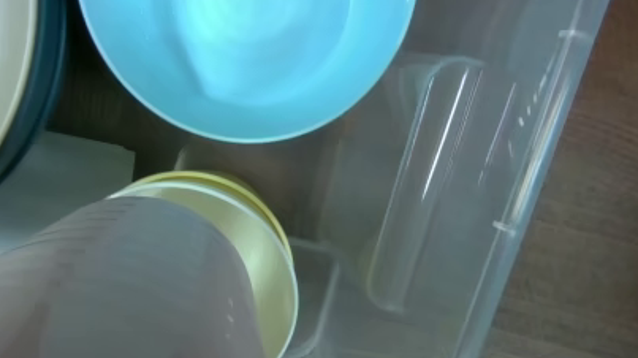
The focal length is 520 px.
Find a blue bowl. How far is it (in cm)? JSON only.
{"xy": [247, 29], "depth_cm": 22.5}
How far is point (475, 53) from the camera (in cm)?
25.6
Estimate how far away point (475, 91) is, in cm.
26.1
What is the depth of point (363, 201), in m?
0.273
